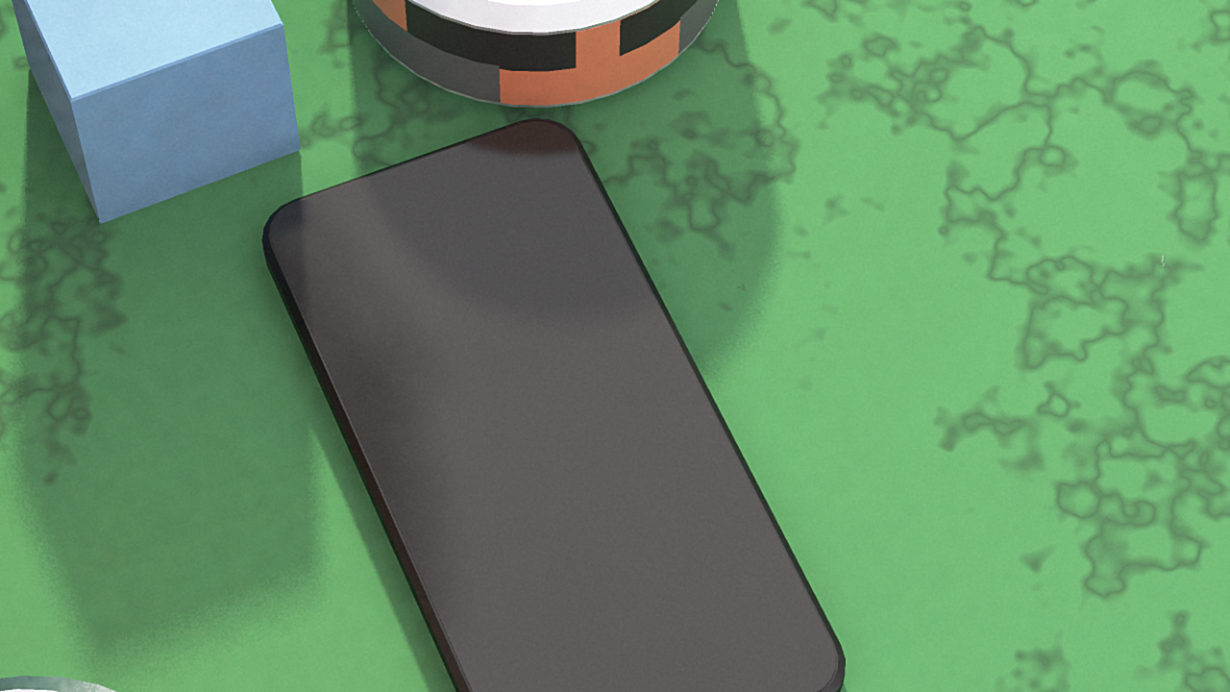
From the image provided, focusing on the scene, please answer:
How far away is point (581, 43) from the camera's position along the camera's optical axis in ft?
2.068

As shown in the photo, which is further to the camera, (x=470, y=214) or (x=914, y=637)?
(x=470, y=214)

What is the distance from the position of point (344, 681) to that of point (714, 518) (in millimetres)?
79

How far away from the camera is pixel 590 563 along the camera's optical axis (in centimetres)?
58.9

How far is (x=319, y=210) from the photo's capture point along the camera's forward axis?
24.78 inches

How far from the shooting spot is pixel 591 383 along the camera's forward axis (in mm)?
609

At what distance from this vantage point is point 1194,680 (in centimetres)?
58.7

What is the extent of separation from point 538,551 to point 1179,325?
14.4 cm

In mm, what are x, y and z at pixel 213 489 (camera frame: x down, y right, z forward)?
(29, -80, 605)

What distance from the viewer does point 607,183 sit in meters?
0.644

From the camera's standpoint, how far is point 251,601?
0.593m

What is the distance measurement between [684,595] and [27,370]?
14.4 cm

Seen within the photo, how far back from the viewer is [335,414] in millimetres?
608

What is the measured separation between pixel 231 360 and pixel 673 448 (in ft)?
0.307

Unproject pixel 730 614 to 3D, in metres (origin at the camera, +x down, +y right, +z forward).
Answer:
(0.052, 0.022, 0.584)

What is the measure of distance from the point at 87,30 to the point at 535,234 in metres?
0.100

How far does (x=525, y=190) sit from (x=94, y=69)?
0.093m

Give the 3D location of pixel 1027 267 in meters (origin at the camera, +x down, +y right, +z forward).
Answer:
(-0.016, 0.086, 0.634)

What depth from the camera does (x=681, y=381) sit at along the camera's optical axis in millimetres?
610
